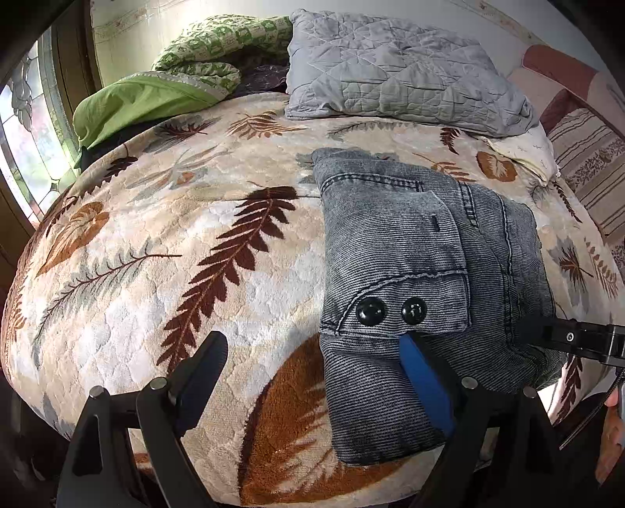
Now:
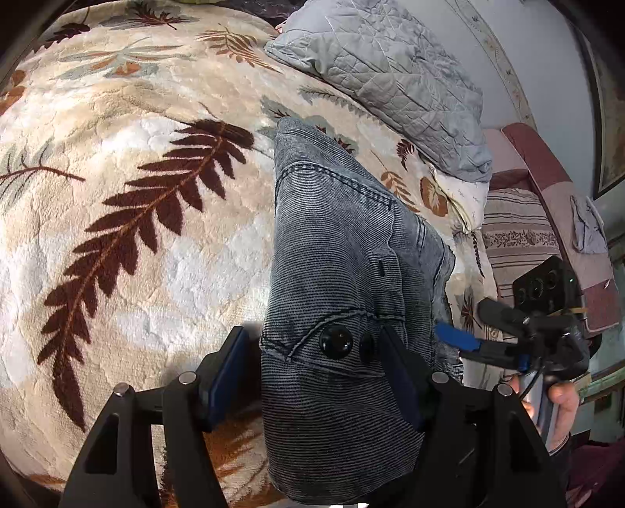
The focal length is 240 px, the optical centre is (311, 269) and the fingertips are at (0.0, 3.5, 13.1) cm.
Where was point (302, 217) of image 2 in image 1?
[334, 224]
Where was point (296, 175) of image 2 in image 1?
[324, 194]
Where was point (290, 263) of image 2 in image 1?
[331, 260]
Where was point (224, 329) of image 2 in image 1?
[294, 324]
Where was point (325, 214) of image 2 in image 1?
[348, 212]
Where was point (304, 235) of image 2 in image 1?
[337, 236]
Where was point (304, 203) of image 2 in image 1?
[333, 213]
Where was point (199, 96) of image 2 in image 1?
[246, 176]
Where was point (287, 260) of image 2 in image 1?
[329, 259]
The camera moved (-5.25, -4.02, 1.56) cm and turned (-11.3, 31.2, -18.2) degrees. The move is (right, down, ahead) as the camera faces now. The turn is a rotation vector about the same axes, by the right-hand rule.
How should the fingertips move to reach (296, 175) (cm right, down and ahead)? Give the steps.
Same point in image 1: (324, 194)
Lens distortion: small
With the camera's turn undone = (324, 194) rotated by (11.3, -31.2, 18.2) degrees = (218, 113)
Shift in x = 218 − 296 = -78 px
Pixels from centre = 218 − 311 = -93 px
Depth = (focal length × move right − pixels from centre × move ahead) / shift = (240 × (-5.25) − (-93) × 1.56) / (-78) = (-1260 − (-145.08)) / (-78) = -1114.92 / (-78) = 14.3 cm
Right of the camera ≈ -1.0 cm
Down from the camera ≈ -5.9 cm
From the fingertips = (right, down, depth) − fingertips = (-1.0, -5.9, 14.3) − (0.0, 3.5, 13.1) = (-1.0, -9.4, 1.2) cm
Between the fingers? no
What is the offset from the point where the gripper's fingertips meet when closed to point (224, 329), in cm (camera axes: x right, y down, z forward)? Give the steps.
Same point in image 1: (294, 324)
Lens distortion: small
With the camera's turn undone = (294, 324) rotated by (11.3, -31.2, 18.2) degrees = (132, 249)
Shift in x = 132 − 224 = -92 px
Pixels from centre = 132 − 311 = -179 px
Depth = (focal length × move right − pixels from centre × move ahead) / shift = (240 × (-5.25) − (-179) × 1.56) / (-92) = (-1260 − (-279.24)) / (-92) = -980.76 / (-92) = 10.7 cm
Right of the camera ≈ -4.2 cm
Down from the camera ≈ 2.9 cm
From the fingertips = (right, down, depth) − fingertips = (-4.2, 2.9, 10.7) − (0.0, 3.5, 13.1) = (-4.2, -0.6, -2.4) cm
Between the fingers? maybe
